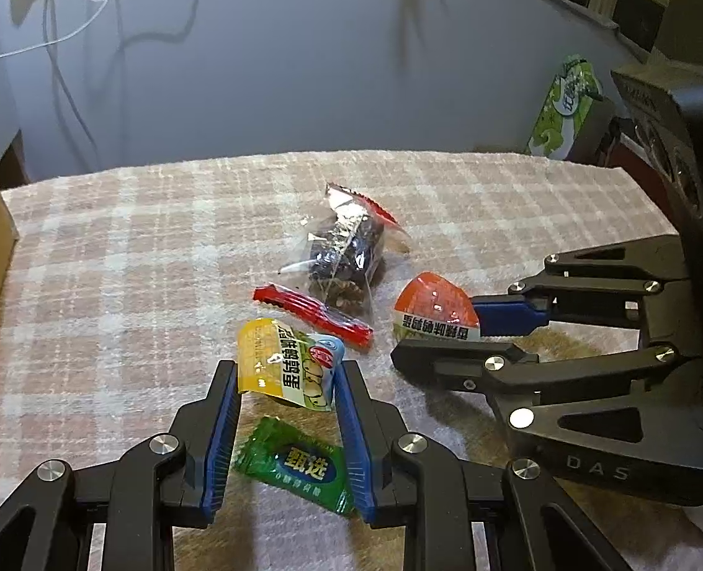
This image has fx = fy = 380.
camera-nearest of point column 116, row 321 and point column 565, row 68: Point column 116, row 321.
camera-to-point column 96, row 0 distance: 35 cm.
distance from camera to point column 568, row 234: 27 cm.
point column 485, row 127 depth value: 81 cm.
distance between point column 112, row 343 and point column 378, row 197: 18 cm.
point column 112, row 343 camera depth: 14 cm.
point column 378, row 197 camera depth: 24 cm.
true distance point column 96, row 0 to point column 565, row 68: 96 cm.
